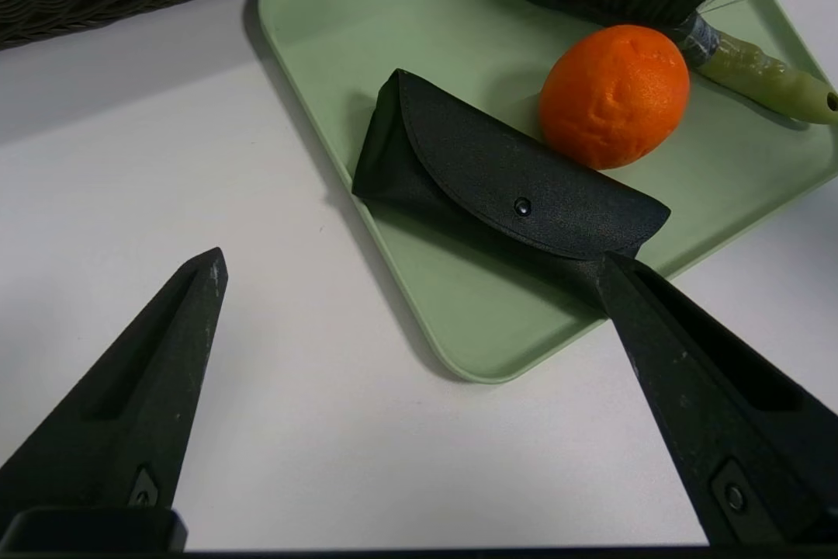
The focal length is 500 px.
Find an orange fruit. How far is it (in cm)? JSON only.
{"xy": [614, 92], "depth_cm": 25.2}
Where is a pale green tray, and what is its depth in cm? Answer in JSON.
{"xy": [739, 161], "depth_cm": 34.8}
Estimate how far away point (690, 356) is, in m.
0.086
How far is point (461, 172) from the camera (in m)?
0.250
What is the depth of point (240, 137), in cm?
27.5
